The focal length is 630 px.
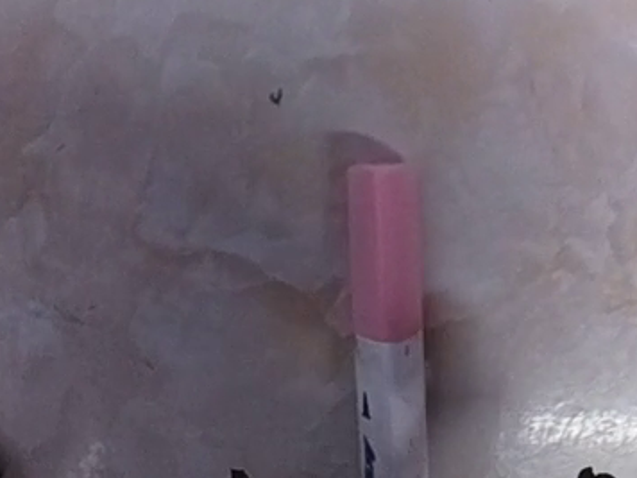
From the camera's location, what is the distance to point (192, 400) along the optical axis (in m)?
0.122

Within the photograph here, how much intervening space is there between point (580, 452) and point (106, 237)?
105mm

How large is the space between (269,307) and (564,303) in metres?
0.057

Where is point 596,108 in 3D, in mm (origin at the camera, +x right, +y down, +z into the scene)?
(53, -25, 112)

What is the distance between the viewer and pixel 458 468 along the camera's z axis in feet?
0.397

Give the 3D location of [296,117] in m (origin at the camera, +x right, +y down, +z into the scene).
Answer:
(-0.004, -0.022, 0.115)

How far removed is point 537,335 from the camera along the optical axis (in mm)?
117

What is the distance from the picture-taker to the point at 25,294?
12.2cm

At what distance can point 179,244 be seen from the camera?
0.390 ft

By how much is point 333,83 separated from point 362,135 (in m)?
0.011

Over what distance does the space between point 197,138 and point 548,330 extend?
7.7cm

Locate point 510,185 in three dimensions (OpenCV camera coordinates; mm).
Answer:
(36, -10, 114)

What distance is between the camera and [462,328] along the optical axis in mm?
118

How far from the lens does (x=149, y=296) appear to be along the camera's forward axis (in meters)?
0.120

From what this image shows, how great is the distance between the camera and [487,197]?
0.115m

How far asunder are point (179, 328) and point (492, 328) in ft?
0.198

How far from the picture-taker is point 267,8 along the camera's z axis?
113 mm

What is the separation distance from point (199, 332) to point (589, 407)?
8.0cm
